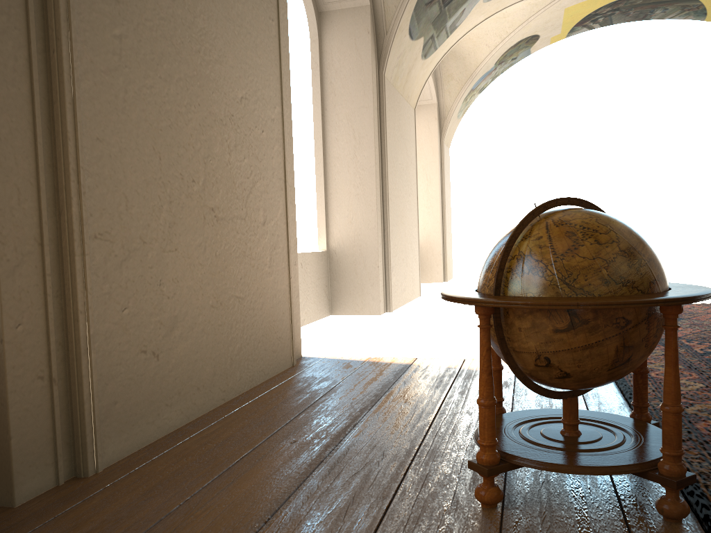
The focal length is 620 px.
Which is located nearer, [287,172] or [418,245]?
[287,172]

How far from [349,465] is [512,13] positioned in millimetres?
14990

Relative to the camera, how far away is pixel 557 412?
11.6 feet

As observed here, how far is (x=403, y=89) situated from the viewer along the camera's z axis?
12371 mm

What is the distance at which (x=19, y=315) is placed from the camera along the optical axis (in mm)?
3108

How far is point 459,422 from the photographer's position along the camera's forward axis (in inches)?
166

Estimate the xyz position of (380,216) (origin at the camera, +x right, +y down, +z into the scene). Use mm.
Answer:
(443, -1084, 10773)

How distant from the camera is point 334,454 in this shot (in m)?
3.67

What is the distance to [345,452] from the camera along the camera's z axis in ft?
12.1

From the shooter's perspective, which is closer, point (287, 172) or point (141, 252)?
point (141, 252)

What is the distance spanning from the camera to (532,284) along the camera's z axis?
2765mm

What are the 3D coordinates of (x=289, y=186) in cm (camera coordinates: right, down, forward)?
(-71, -100, 668)

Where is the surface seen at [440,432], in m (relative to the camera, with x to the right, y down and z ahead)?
(0.56, 1.00, 4.03)

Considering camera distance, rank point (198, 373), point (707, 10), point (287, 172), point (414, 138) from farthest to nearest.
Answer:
point (707, 10) > point (414, 138) > point (287, 172) > point (198, 373)

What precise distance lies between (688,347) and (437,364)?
2724 mm

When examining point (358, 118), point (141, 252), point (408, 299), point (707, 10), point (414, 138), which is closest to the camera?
point (141, 252)

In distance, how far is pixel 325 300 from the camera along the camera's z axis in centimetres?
1060

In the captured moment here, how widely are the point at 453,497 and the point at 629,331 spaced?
1.15m

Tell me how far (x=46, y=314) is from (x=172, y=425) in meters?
1.33

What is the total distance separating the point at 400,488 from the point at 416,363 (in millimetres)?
3228

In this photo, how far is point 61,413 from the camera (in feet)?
11.1

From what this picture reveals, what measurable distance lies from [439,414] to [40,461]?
2.55m

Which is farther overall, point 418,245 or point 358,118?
point 418,245
